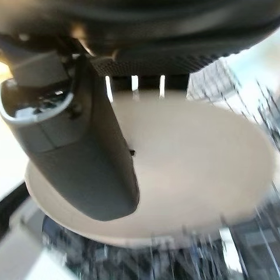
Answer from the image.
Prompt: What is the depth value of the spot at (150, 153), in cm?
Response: 14.5 cm.

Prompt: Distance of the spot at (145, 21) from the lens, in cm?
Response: 4.6 cm.

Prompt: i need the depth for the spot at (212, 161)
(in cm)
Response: 14.1 cm.

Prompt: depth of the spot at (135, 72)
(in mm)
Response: 83 mm.

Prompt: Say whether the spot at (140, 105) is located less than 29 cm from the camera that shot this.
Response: Yes.

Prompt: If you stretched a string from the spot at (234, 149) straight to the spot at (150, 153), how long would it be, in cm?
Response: 6.1 cm.

